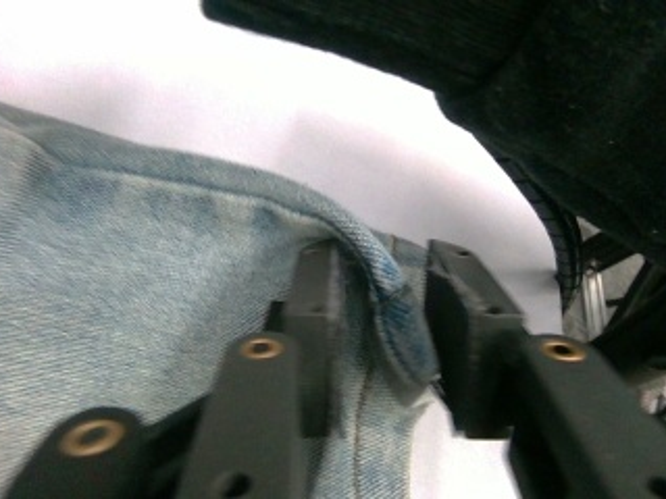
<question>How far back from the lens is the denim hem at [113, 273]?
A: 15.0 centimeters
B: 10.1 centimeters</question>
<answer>B</answer>
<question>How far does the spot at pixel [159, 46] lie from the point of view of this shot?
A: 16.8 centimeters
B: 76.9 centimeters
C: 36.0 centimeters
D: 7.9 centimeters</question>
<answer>A</answer>
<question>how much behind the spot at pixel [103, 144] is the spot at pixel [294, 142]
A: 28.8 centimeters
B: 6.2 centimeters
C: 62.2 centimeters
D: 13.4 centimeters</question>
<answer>B</answer>
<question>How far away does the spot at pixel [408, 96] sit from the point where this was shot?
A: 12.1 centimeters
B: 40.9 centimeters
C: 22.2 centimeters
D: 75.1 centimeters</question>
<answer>C</answer>
